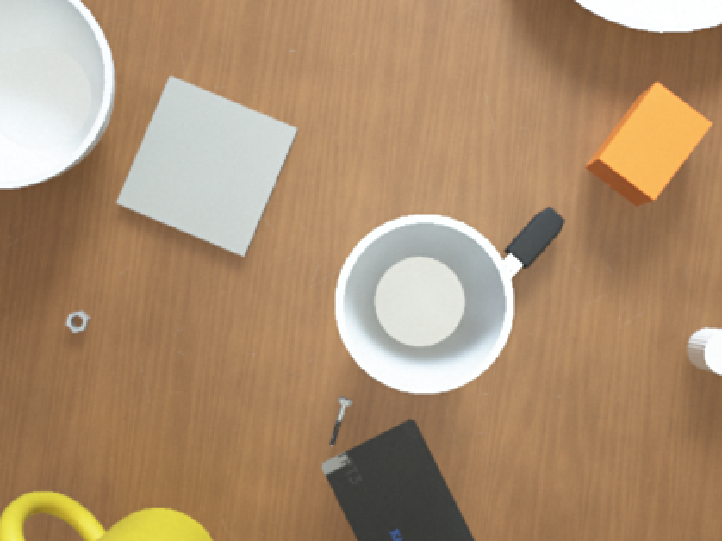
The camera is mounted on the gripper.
(1) What is the depth value of the surface at column 192, row 491 in inches?
Solution: 15.5 inches
(2) What depth would a depth sensor at the camera report for the cap @ column 717, row 352 in inches?
Solution: 14.2 inches
(3) Depth of the surface at column 514, row 14 from the viewer in inches?
Solution: 15.5 inches
